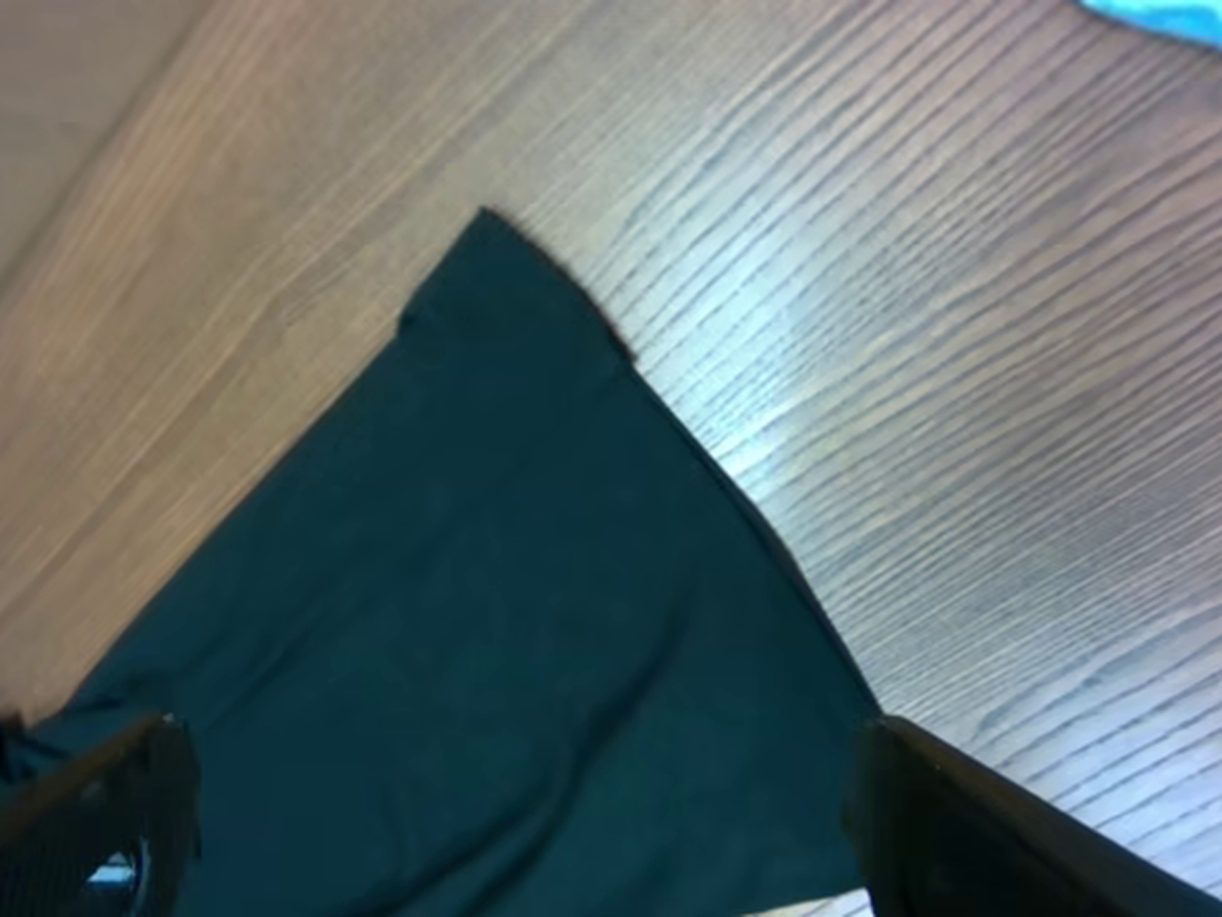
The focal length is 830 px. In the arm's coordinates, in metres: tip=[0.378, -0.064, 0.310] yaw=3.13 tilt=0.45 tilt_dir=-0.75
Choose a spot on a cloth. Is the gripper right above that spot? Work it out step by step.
Cloth: pixel (490, 653)
Going straight down, the gripper lands at: (751, 447)
Error right in the picture ≈ -0.134 m
Error up in the picture ≈ -0.120 m
Picture right, in the arm's axes = (cos(yaw), sin(yaw)) = (cos(3.13), sin(3.13)) = (-1.000, 0.012)
Picture up, in the arm's axes = (-sin(yaw), cos(yaw)) = (-0.012, -1.000)
Move = error right · picture right + error up · picture up = -0.134 · (-1.000, 0.012) + (-0.120) · (-0.012, -1.000) = (0.135, 0.118) m
Goal = tip + move = (0.378, -0.064) + (0.135, 0.118) = (0.513, 0.054) m
Distance to move = √(0.135² + 0.118²) = 0.179 m
Lined up (within 0.02 m)? 0.179 ≥ 0.02, so no
